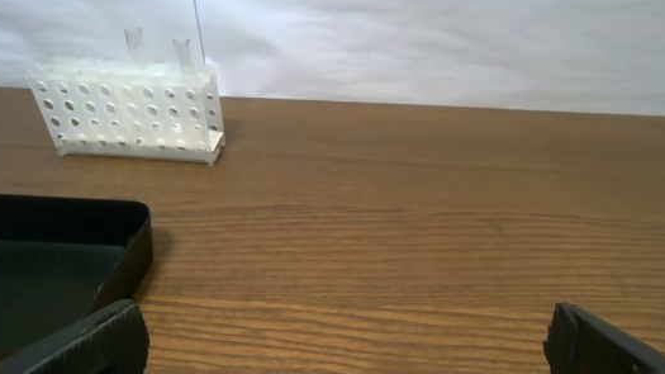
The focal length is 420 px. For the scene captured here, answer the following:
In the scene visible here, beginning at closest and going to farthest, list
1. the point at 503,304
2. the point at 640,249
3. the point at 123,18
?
the point at 503,304 < the point at 640,249 < the point at 123,18

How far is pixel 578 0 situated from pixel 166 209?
0.552 metres

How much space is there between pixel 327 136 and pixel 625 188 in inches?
13.57

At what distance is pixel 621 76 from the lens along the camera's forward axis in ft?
1.878

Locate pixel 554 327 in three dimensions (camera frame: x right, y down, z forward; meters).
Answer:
(0.050, 0.032, 0.089)

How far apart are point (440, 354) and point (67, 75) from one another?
43.8 centimetres

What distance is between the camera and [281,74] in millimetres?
599

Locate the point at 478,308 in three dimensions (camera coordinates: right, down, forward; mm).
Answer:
(108, 90, 299)

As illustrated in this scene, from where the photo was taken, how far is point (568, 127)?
1.845 ft

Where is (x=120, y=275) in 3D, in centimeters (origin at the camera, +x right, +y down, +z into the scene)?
(-13.8, 5.8, 27.3)

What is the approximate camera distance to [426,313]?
29.4cm

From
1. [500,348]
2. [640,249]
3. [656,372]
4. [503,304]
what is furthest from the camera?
[640,249]

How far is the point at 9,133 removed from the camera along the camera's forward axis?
510mm

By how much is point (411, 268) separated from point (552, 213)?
17.1 cm

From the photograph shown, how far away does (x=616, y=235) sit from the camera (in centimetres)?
37.2

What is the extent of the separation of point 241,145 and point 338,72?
188 millimetres

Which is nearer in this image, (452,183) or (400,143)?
(452,183)

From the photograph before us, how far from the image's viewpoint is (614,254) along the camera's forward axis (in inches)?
13.81

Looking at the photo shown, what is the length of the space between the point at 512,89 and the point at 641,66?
6.93 inches

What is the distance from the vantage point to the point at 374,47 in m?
0.571

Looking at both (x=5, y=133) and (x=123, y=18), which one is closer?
(x=5, y=133)

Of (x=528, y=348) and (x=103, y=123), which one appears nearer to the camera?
(x=528, y=348)

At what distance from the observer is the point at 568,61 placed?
56.5cm
